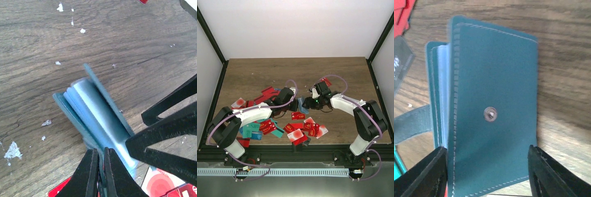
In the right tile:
Depth aside, aligning with the card holder at x=494, y=102 needs a move of 4 mm to the right and 29 mm up.
Along where the gripper points, the separation between its tips and the card holder at x=494, y=102 is 13 mm.
